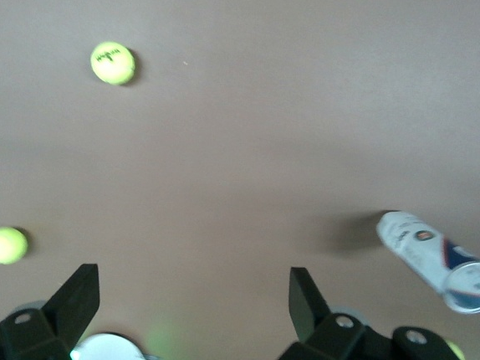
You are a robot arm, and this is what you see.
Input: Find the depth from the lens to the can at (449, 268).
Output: Around 17.5 inches.
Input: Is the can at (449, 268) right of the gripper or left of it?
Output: That's right.
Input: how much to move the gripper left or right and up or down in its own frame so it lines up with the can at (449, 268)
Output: You'd move 13.1 inches right and 4.2 inches down.
